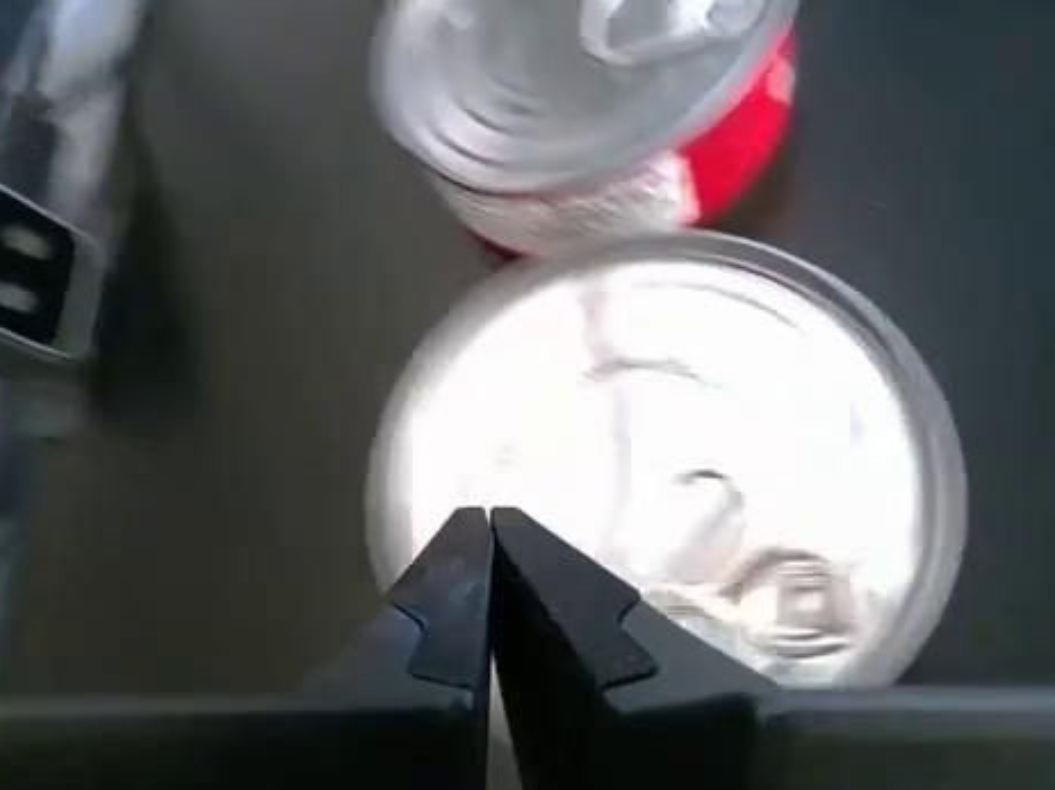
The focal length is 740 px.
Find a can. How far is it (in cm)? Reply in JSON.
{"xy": [591, 112], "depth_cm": 14.1}
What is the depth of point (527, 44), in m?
0.152
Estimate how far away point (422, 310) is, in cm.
18.4
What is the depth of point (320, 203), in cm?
21.2
